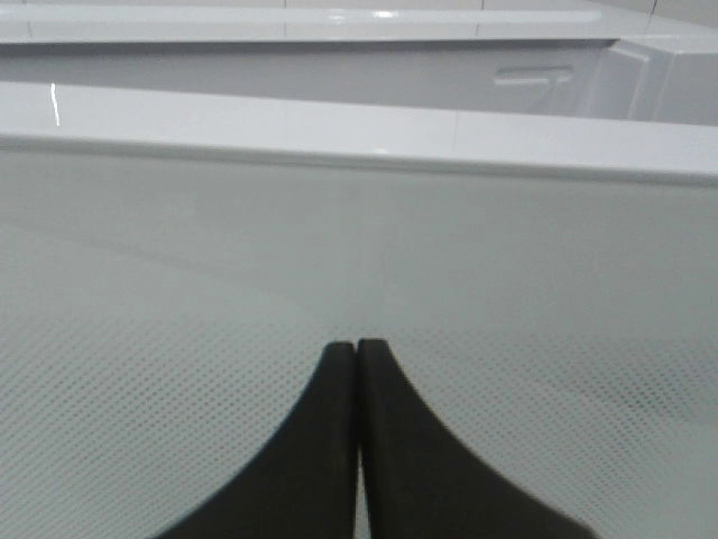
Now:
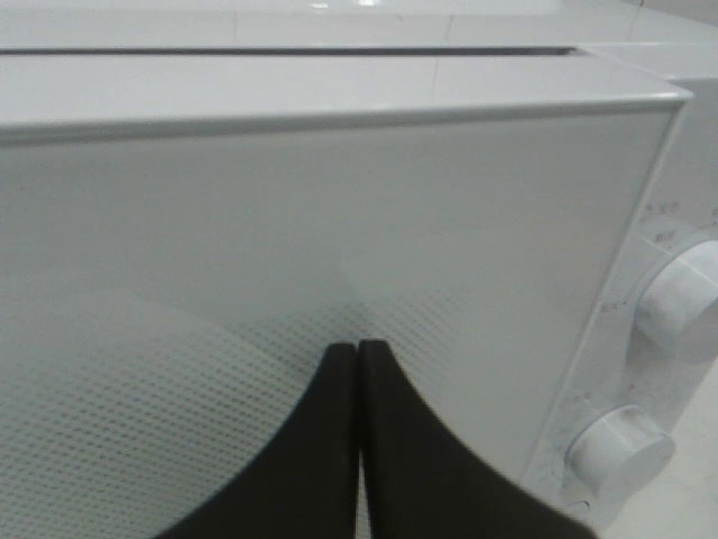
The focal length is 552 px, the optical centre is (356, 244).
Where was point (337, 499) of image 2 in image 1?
on the gripper
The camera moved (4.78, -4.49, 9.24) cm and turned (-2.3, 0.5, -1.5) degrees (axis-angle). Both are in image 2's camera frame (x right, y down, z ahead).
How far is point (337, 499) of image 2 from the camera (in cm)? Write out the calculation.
In image 1: it moves with the camera, so can't triangulate
Depth by eye ≈ 6.6 cm
